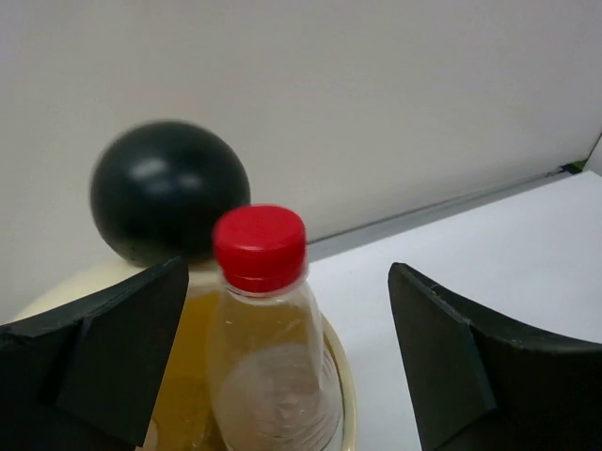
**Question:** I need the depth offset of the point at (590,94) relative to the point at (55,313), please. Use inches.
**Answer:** about 22.2 in

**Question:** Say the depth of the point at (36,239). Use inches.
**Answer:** about 19.1 in

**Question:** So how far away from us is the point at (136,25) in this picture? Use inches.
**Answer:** about 14.7 in

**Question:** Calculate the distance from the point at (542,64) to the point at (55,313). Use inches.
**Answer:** about 28.1 in

